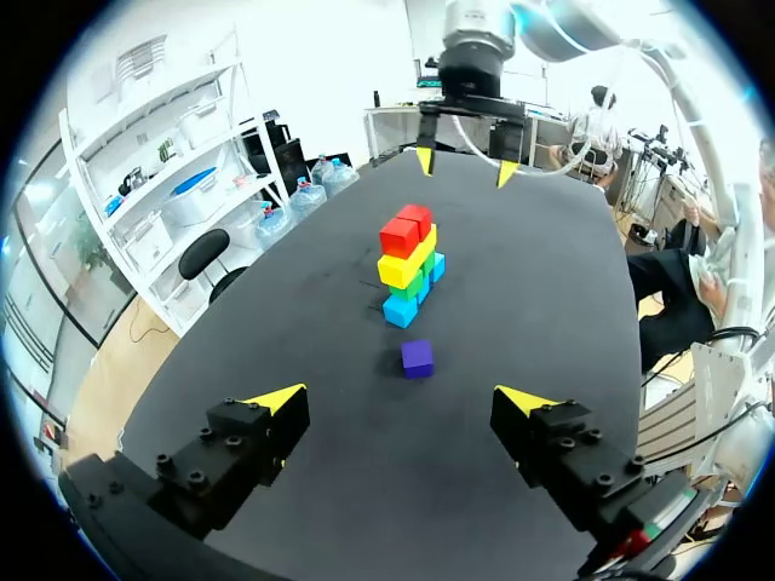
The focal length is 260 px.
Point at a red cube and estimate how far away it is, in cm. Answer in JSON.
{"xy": [400, 236], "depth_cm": 24.7}
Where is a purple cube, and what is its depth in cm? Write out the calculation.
Position in the image: (415, 351)
Opposite edges: (415, 342), (419, 377)
Apparent size = √((419 - 415)² + (377 - 342)²) = 35 px
Real size ≈ 3.8 cm
Distance = focal length · real size / apparent size = 260 · 3.8 / 35 = 28.2 cm
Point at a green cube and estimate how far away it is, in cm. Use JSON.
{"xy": [407, 293], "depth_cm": 28.9}
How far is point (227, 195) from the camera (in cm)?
128.7
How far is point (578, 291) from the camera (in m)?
0.32
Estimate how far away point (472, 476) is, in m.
0.19
